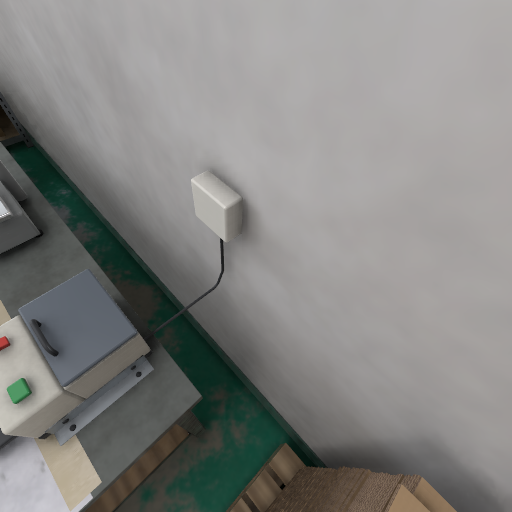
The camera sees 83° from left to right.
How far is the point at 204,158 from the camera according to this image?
0.431 meters

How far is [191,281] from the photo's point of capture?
0.909m

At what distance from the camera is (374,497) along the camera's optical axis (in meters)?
0.386

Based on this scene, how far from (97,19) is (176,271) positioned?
0.685m

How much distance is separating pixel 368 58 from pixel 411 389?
37.5 cm

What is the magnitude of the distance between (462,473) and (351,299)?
0.294 meters

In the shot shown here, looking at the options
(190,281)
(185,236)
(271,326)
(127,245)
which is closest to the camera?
(271,326)

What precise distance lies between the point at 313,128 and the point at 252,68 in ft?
0.275

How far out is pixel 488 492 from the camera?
376 millimetres

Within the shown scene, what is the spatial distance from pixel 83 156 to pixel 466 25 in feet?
3.876

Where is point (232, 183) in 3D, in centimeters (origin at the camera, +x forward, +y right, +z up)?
(41.3, -3.3, 10.3)

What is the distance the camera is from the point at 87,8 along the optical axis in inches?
17.22

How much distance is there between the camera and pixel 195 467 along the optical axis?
1.032 m

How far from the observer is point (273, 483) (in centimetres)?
91.9

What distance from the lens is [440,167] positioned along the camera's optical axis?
203 mm

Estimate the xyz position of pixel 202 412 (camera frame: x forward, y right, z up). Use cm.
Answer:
(113.2, -20.9, -61.0)

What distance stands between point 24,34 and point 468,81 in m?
1.034

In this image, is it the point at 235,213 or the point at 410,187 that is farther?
the point at 235,213

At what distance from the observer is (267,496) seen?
0.900m

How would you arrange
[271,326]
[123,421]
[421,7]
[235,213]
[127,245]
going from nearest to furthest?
[421,7] → [235,213] → [123,421] → [271,326] → [127,245]

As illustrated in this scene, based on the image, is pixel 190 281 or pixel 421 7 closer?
pixel 421 7

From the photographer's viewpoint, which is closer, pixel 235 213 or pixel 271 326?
pixel 235 213

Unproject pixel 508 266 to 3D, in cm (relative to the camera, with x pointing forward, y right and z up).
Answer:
(20.6, 17.9, -0.7)
